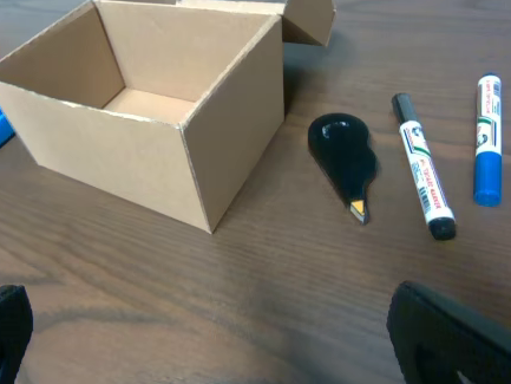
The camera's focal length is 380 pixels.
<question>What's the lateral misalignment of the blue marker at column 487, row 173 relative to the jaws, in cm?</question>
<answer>Right 18.8 cm</answer>
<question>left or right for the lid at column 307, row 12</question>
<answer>Right</answer>
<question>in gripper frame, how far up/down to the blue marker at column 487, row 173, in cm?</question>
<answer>Down 3.5 cm</answer>
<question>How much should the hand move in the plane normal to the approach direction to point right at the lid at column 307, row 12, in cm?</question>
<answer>Right 7.9 cm / up 6.1 cm</answer>
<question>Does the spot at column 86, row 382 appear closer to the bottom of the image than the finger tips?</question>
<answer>Yes</answer>
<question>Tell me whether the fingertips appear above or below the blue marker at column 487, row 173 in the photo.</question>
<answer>Below</answer>
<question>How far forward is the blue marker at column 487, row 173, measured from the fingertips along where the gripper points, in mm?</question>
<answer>About 160 mm</answer>
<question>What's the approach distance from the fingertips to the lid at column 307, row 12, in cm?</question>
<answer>About 25.5 cm</answer>
